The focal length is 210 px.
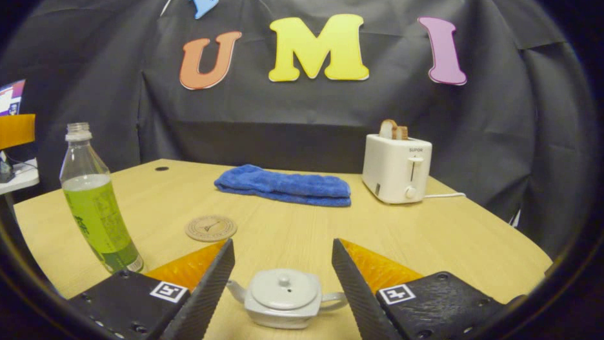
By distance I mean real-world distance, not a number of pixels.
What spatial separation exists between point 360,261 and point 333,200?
0.362 metres

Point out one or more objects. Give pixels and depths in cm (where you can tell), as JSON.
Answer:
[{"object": "round coaster", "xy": [211, 228], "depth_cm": 32.2}, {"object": "small pale teapot", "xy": [284, 298]}, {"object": "water bottle", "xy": [95, 204]}]

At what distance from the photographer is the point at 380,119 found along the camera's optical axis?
62.8 centimetres

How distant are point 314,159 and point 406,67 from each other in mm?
494

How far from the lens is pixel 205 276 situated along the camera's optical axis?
8.8cm

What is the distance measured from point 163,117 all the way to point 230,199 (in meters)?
0.703

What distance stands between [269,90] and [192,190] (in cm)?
47.1

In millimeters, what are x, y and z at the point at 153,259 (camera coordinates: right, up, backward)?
(-208, -156, -215)

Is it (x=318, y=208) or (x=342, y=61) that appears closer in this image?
(x=318, y=208)

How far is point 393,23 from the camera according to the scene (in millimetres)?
527

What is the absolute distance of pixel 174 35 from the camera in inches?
28.77

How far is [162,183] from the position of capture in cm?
52.4

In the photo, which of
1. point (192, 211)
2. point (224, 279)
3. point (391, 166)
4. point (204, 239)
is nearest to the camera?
point (224, 279)

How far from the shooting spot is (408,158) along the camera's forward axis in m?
0.422

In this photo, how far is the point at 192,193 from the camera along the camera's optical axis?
47.2cm

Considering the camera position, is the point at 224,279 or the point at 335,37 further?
the point at 335,37

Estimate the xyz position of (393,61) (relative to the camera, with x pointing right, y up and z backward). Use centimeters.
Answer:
(32.5, 40.8, -56.5)

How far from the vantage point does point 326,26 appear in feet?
1.967
